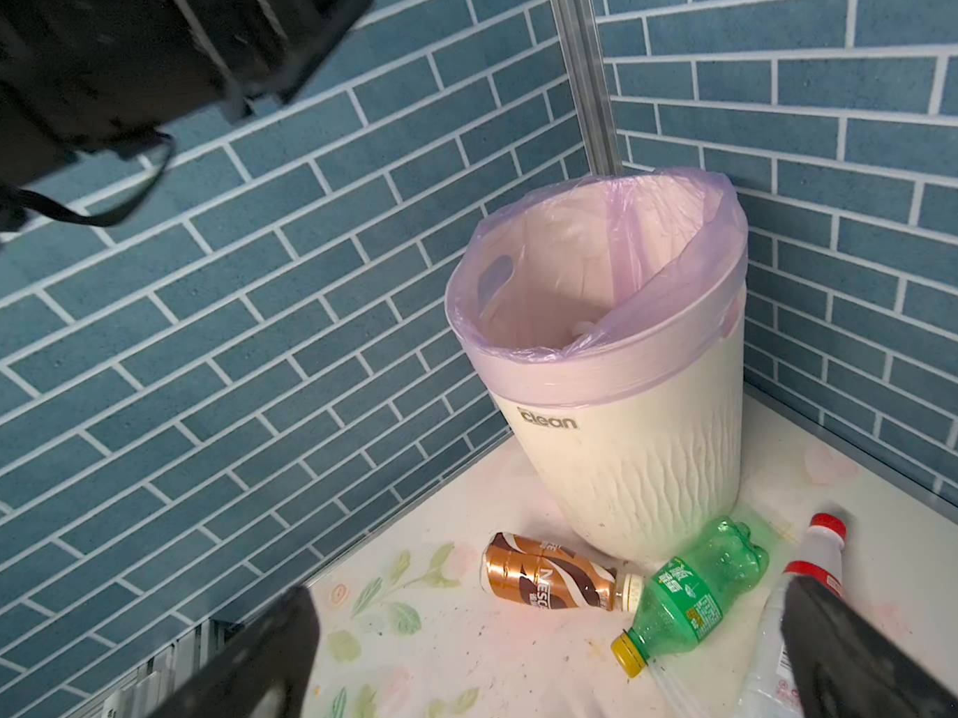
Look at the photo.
Pushing it away from the image centre, which direction does the green bottle @ (698, 584) go: right or left?
Answer: right
Turn the picture a full 360 degrees. Is the brown Nescafe bottle @ (535, 572) now to the left or right of the green bottle @ (698, 584)?
Answer: left
